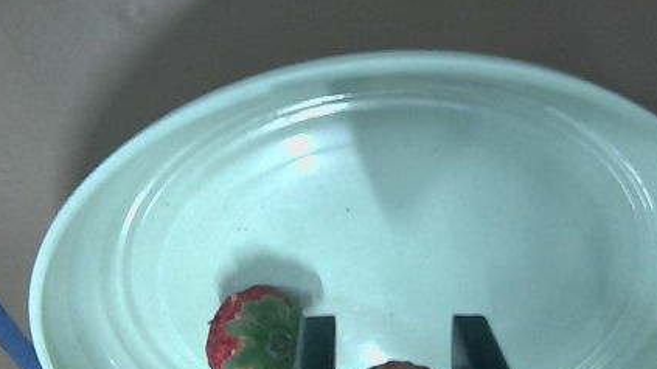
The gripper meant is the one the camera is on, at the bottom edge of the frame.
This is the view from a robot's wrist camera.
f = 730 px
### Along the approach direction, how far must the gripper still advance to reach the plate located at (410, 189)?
About 0.038 meters.

